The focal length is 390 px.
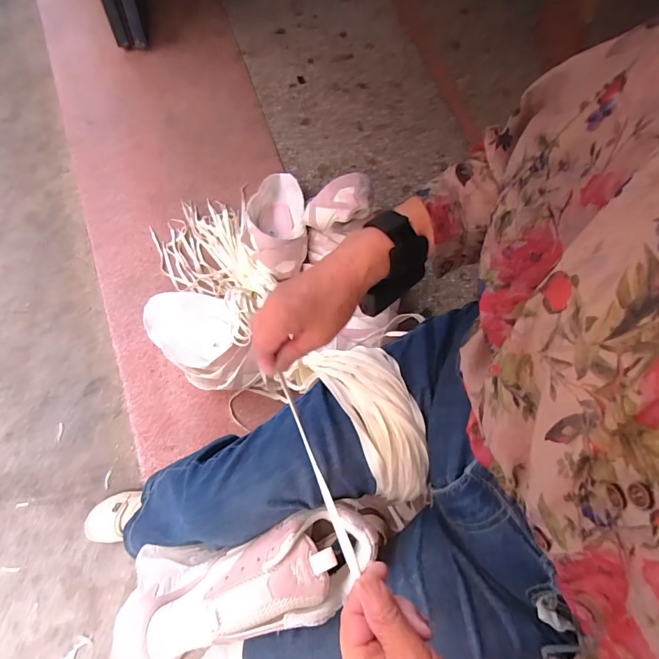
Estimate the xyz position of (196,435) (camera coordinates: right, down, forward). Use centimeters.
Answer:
(-28.2, 22.5, 79.2)

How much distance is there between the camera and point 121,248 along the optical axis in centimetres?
90.6

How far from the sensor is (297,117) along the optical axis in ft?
3.66

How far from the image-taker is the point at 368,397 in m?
0.40

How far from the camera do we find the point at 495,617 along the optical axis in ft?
1.17

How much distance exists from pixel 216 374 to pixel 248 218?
365 mm

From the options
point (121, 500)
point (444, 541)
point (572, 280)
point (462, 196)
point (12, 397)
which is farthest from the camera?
point (12, 397)

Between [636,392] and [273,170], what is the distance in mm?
1012

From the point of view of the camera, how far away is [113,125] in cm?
103.6

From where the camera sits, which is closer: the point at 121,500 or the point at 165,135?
the point at 121,500

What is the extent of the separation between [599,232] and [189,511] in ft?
1.31

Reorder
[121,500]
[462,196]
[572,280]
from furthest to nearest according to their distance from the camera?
[121,500] → [462,196] → [572,280]

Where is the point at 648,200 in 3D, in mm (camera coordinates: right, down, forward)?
(138, -56, 181)

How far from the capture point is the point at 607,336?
0.616 ft

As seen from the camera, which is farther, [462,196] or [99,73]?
[99,73]

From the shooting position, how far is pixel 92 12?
3.553ft

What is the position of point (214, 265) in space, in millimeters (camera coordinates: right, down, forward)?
(-276, -149, 919)

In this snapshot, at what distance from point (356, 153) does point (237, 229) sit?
1.351 ft

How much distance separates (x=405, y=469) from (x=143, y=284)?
748mm

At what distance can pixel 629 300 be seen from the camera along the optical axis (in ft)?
0.60

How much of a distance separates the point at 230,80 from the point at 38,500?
1139mm

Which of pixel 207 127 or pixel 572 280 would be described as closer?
pixel 572 280

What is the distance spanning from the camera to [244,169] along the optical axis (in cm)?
102.7
